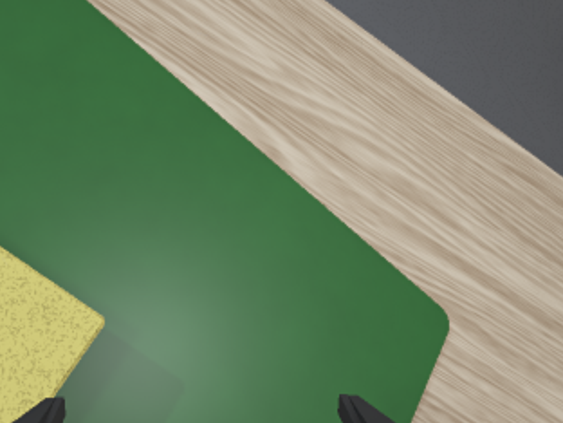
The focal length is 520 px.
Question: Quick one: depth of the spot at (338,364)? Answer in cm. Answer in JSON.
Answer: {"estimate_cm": 35.3}

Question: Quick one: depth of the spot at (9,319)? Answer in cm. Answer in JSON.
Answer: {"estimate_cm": 23.0}

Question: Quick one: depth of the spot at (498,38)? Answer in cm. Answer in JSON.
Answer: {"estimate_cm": 245.3}

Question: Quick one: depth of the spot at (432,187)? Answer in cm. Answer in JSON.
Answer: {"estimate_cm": 46.8}

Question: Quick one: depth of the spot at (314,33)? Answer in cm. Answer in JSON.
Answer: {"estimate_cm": 47.1}

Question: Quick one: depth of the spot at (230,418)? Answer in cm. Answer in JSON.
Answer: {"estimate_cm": 30.1}

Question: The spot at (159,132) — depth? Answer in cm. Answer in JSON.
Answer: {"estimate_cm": 35.5}

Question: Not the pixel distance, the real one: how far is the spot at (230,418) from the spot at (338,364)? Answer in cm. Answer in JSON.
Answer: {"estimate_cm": 8.9}

